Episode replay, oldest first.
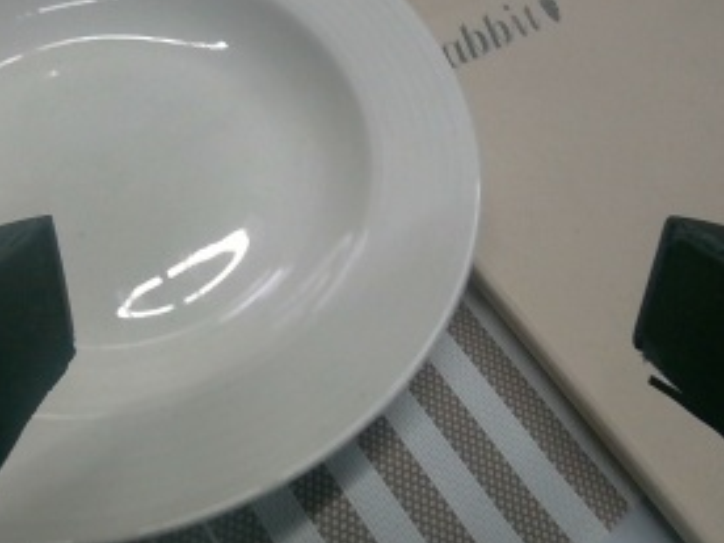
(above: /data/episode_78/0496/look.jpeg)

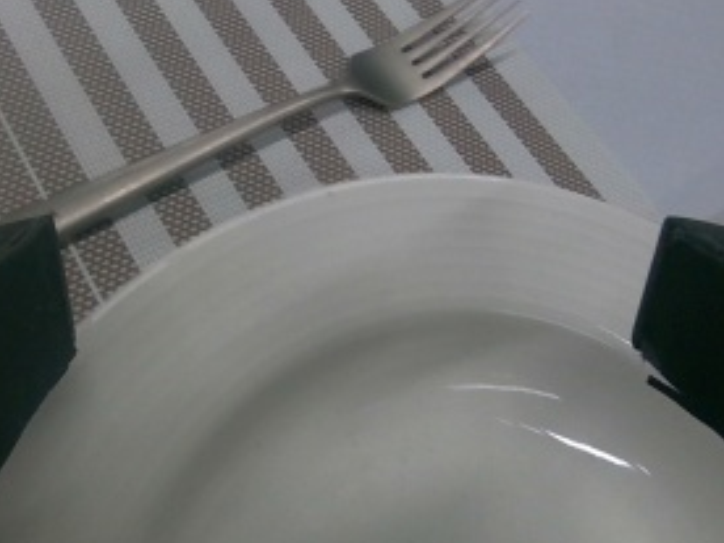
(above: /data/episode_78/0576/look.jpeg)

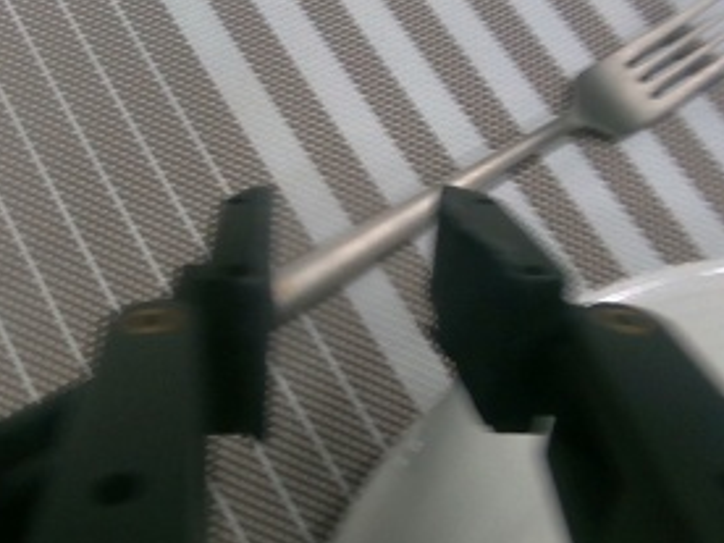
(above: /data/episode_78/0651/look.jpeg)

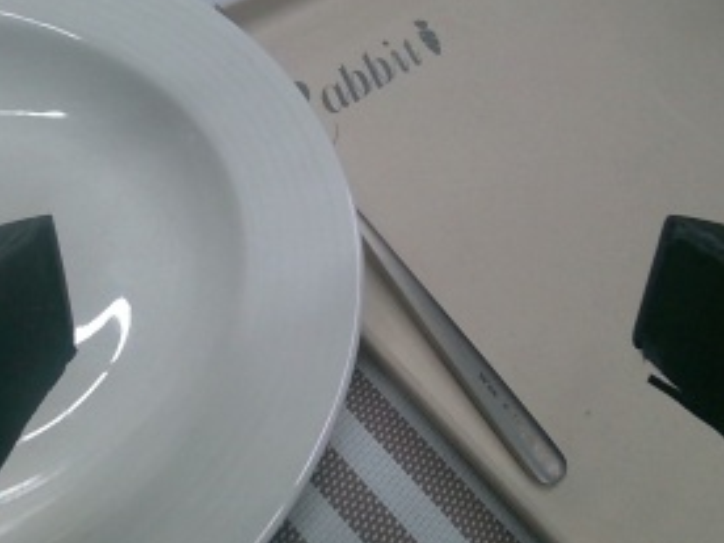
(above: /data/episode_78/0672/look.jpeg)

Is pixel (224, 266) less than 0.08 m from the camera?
No
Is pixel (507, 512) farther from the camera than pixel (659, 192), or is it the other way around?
pixel (659, 192)
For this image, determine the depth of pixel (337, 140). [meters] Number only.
0.212
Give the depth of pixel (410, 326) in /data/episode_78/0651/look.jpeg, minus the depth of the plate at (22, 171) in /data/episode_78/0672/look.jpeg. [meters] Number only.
-0.026
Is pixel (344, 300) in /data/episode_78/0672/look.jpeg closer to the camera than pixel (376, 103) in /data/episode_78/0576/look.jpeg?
Yes
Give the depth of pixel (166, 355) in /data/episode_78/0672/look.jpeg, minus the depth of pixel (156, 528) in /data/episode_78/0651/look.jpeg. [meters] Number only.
0.104
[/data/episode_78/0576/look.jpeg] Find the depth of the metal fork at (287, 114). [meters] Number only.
0.170
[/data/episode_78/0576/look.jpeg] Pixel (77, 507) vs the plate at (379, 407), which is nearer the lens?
pixel (77, 507)
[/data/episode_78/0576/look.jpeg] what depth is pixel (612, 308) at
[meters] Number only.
0.138
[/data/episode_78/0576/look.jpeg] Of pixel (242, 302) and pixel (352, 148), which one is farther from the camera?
pixel (352, 148)
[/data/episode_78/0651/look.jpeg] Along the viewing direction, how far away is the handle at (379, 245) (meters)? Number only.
0.145
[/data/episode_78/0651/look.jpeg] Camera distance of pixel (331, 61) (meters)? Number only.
0.159
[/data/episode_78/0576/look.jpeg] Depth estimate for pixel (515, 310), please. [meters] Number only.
0.134
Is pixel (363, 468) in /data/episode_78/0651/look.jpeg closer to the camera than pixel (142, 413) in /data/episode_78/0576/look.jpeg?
No
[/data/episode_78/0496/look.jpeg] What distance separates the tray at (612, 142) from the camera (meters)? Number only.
0.231
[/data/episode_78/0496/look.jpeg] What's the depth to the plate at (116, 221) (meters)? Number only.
0.168
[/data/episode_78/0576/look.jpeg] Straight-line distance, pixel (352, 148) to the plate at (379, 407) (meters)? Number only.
0.079
